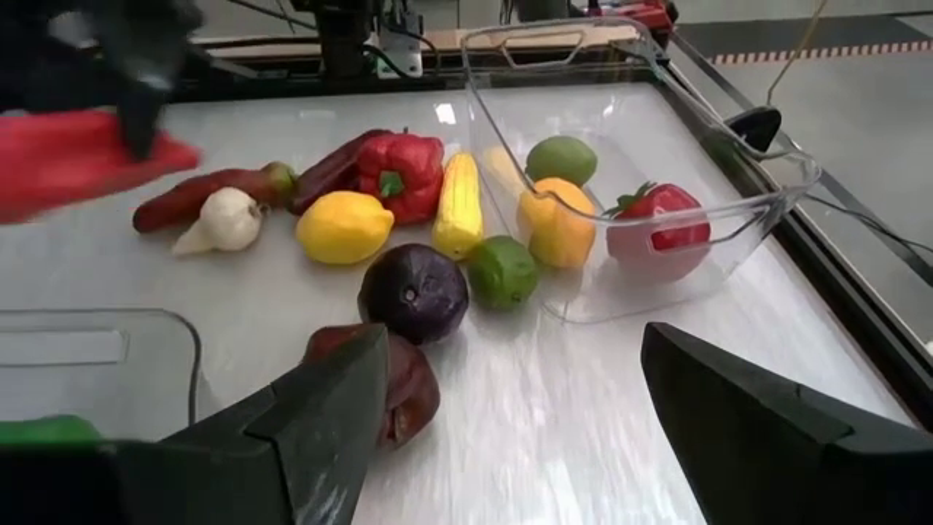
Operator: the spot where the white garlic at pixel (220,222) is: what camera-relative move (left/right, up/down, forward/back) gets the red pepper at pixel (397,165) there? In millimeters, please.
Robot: left 129 mm, then down 47 mm, then back 25 mm
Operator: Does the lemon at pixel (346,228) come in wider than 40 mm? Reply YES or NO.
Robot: YES
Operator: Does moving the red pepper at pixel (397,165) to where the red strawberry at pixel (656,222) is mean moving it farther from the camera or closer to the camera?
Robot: closer
